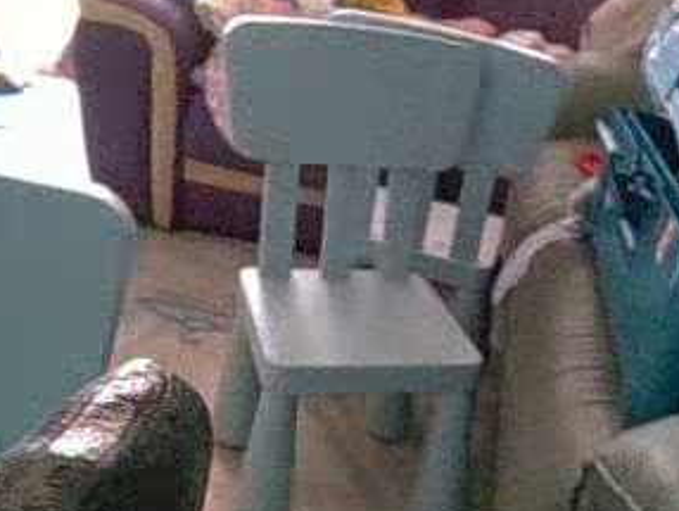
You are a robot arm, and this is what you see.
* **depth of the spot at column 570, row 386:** 38.7 inches
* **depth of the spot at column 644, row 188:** 40.8 inches
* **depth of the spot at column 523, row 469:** 38.6 inches
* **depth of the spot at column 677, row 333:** 30.6 inches
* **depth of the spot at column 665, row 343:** 31.3 inches
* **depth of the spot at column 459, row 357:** 53.0 inches
